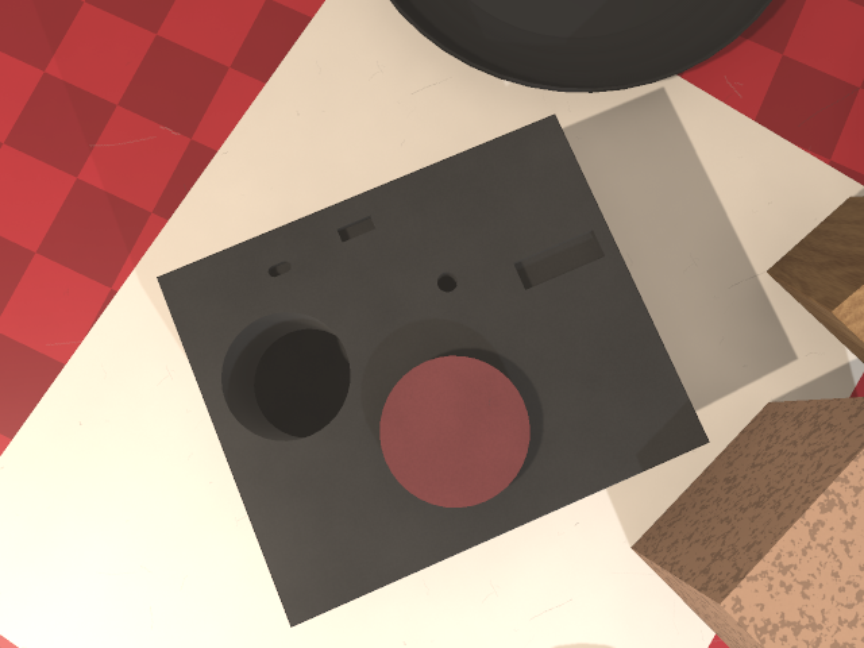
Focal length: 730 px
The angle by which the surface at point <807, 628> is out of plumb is 90 degrees.
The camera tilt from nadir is 8 degrees.
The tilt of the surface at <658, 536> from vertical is 0 degrees.
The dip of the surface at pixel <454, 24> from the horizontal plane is 16 degrees.
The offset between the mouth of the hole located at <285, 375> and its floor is 0.05 metres.
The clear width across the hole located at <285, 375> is 0.04 metres.
